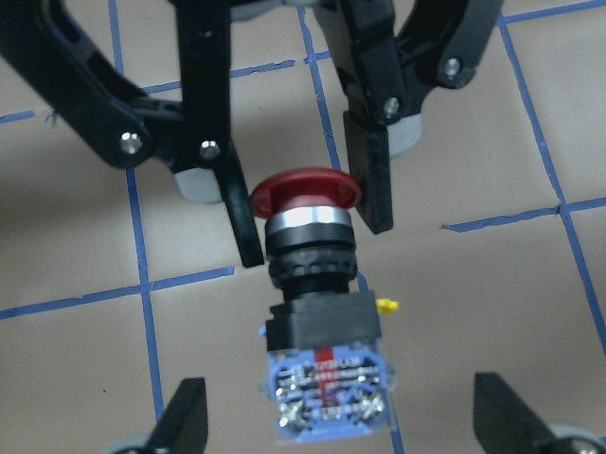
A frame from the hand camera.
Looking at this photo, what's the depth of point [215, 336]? ~47.7 centimeters
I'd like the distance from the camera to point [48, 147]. ~53.2 centimeters
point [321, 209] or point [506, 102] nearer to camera point [321, 209]
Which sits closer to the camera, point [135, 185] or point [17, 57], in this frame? point [17, 57]
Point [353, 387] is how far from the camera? ~14.0 centimeters
